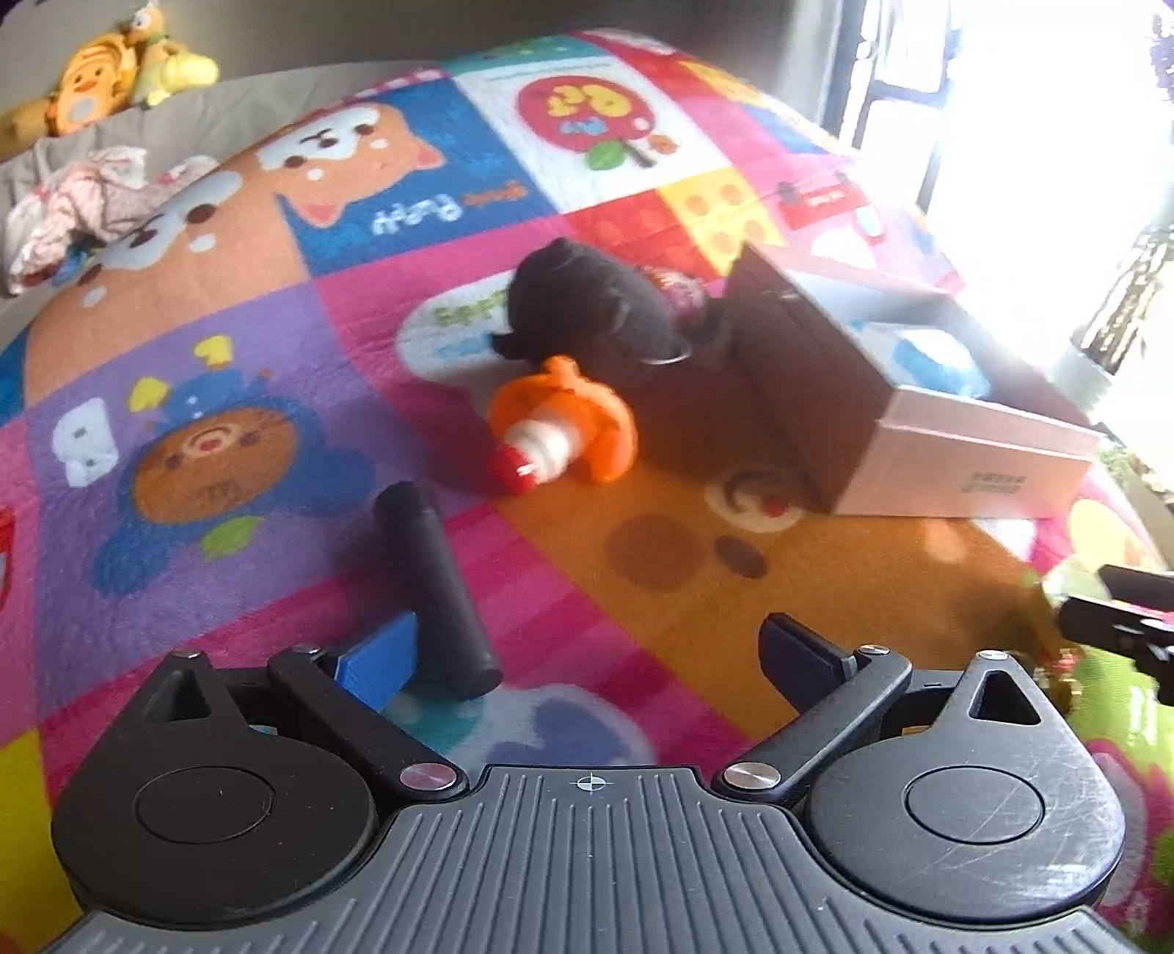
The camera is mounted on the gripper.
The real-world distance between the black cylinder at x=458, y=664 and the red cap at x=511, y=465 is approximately 8.3 centimeters.
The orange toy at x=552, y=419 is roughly 5.8 centimeters across.
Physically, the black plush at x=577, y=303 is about 8.8 centimeters in length.
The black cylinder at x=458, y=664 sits 14.2 centimeters from the camera.
